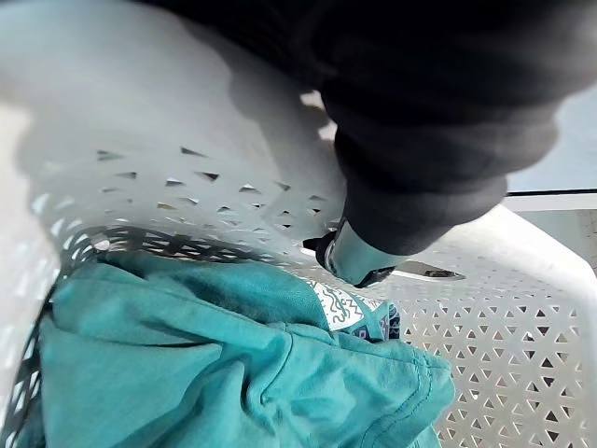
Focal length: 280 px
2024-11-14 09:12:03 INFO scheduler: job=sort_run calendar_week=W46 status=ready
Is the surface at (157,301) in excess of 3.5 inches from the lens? Yes.
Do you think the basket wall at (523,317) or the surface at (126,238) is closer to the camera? The surface at (126,238).
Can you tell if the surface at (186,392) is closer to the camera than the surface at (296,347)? Yes.
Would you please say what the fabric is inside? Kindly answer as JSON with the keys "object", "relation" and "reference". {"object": "fabric", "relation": "in", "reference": "basket"}
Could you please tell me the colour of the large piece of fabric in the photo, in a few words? Teal, or blue-green
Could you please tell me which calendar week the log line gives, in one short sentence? The log line gives the calendar week as W46.
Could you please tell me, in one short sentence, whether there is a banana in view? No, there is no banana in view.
